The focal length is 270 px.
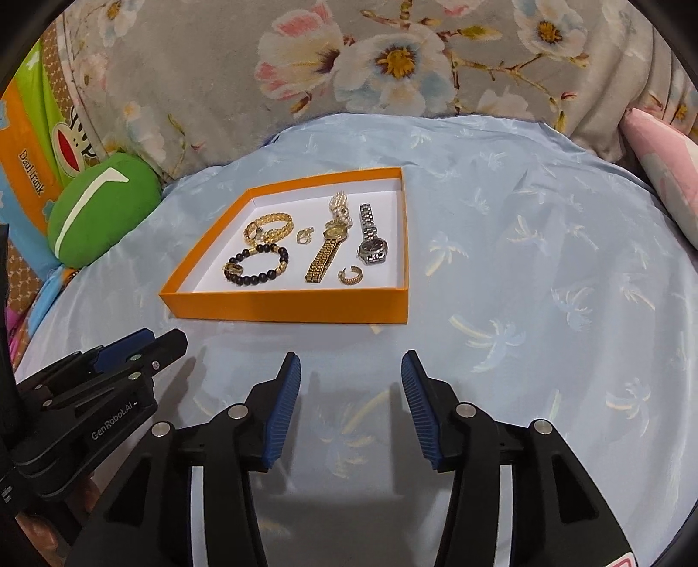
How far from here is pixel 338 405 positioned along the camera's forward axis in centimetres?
13.9

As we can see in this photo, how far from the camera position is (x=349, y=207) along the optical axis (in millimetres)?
299

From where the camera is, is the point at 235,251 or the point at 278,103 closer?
the point at 235,251

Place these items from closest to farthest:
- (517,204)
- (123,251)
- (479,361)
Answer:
(479,361), (517,204), (123,251)

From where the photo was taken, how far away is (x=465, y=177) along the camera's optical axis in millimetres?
306

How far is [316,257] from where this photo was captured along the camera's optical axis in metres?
0.235

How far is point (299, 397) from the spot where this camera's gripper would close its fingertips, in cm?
4.2

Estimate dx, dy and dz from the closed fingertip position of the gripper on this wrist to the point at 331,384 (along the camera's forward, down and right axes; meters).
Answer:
(0.020, 0.016, -0.012)

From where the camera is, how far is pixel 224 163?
1.703ft

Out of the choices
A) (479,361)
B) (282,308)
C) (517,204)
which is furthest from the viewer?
(517,204)

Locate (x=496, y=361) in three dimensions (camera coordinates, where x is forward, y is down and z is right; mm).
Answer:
(139, 40, 85)

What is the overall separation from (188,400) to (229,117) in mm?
540

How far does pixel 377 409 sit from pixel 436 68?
0.518 m

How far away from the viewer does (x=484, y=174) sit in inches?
11.75

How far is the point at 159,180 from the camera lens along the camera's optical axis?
0.534 meters

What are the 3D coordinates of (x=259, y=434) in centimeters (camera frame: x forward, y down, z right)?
(7.0, 4.2, -2.7)

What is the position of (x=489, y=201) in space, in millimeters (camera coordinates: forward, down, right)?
(268, -105, 159)

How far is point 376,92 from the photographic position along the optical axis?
394mm

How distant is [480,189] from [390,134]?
18.5 cm

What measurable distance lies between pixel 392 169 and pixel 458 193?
0.083 meters

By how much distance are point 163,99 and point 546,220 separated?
0.709 m

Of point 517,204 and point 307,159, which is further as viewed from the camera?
point 307,159

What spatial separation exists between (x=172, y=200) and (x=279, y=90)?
29.7cm

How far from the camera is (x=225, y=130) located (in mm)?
456

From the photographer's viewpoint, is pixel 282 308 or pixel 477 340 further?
pixel 282 308

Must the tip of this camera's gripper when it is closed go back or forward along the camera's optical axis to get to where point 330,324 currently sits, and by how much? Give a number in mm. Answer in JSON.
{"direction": "forward", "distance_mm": 54}

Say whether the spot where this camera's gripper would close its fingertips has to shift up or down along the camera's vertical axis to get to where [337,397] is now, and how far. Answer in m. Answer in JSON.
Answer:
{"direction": "down", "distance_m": 0.021}
